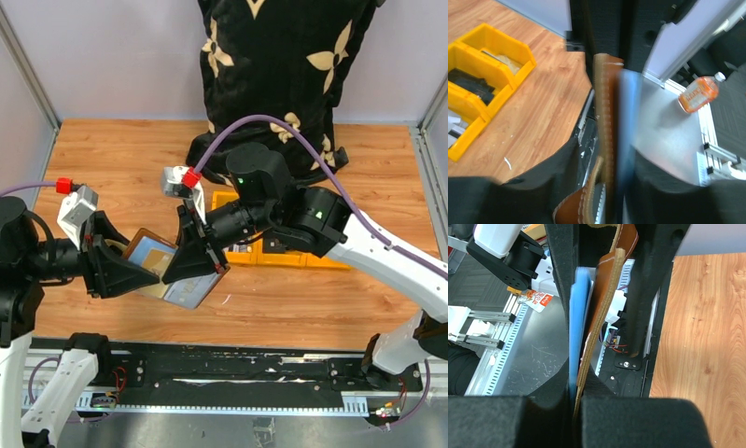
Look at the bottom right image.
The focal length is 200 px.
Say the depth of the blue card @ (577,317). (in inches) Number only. 3.2
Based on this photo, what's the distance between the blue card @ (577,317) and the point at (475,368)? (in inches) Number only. 31.8
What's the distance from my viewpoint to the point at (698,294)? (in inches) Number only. 21.5
